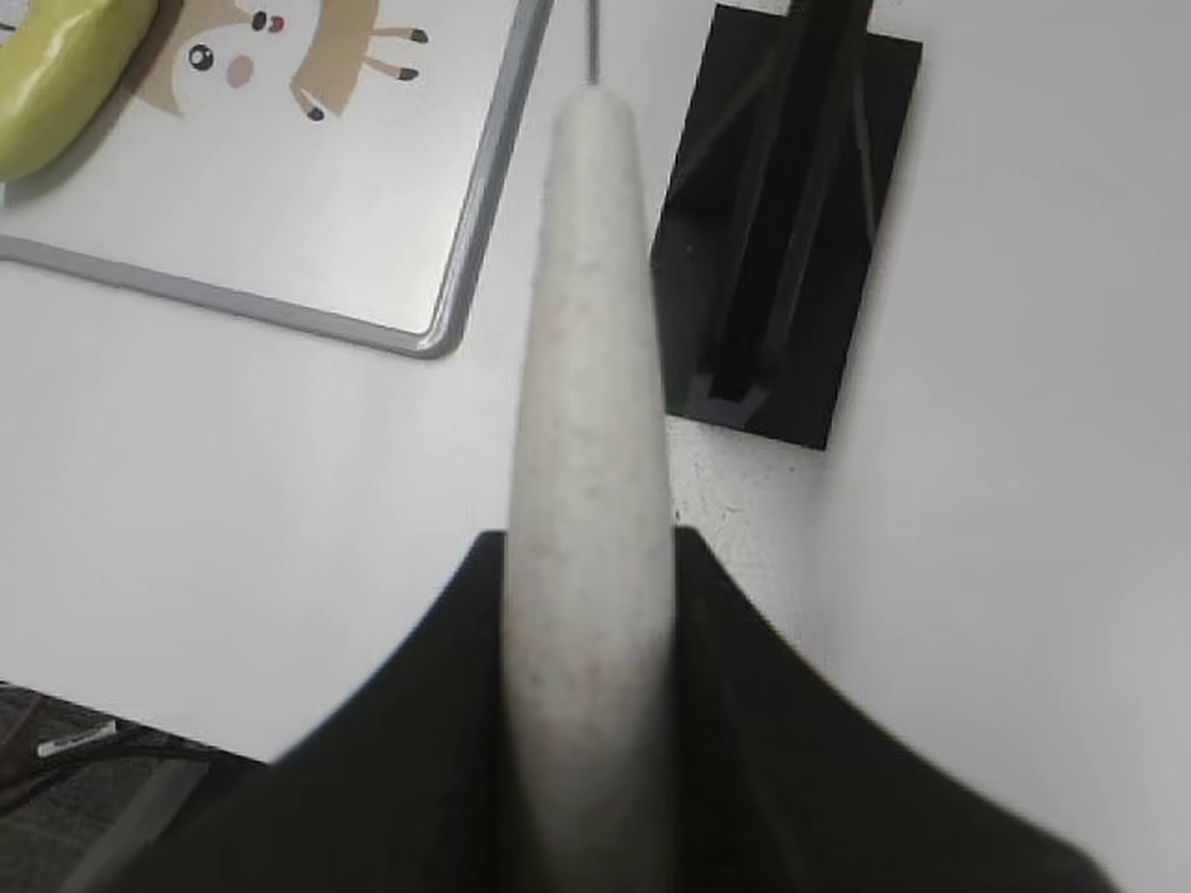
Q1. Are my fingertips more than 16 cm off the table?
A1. Yep

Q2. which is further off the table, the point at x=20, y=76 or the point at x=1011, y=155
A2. point at x=20, y=76

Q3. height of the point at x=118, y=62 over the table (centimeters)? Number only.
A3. 1.8

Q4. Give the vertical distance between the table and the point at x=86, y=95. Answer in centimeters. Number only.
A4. 2.4

